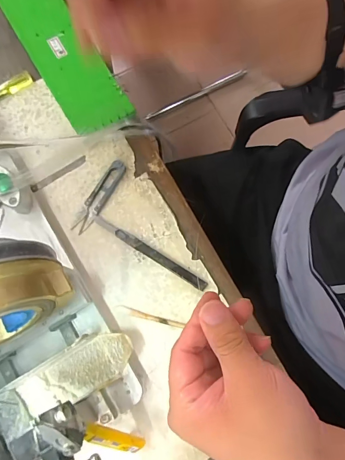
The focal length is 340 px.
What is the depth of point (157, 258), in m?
0.398
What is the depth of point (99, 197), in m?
0.415
